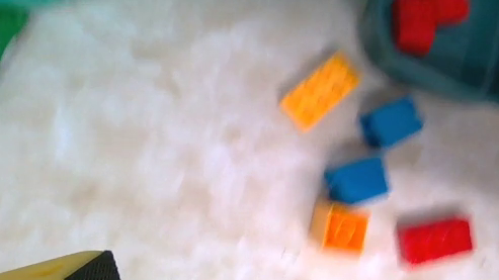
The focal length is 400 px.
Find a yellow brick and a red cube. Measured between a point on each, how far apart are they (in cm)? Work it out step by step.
Yellow brick: pixel (330, 84), depth ≈ 32.1 cm
Red cube: pixel (413, 13), depth ≈ 34.2 cm
Difference across the image ≈ 9.6 cm
Depth difference = 34.2 − 32.1 = 2.1 cm
Total distance = √(difference across the image² + depth difference²) = √(9.6² + 2.1²) = 9.8 cm
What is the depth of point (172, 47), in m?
0.313
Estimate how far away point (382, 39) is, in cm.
28.5
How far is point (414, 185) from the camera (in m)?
0.353
